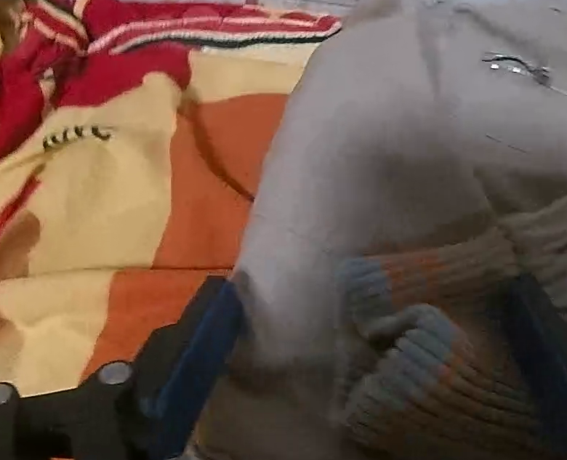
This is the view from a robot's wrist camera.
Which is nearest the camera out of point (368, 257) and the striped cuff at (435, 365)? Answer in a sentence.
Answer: Depth-wise, of point (368, 257) and the striped cuff at (435, 365), the nearer is the striped cuff at (435, 365).
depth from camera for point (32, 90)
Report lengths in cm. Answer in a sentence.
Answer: In camera coordinates, point (32, 90) has a depth of 27.1 cm.
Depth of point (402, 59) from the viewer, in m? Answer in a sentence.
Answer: Point (402, 59) sits 0.146 m from the camera.
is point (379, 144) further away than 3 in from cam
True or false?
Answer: True
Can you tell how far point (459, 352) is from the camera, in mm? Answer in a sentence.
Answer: The z-distance from the camera to point (459, 352) is 92 mm.
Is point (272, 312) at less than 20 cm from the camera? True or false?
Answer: True
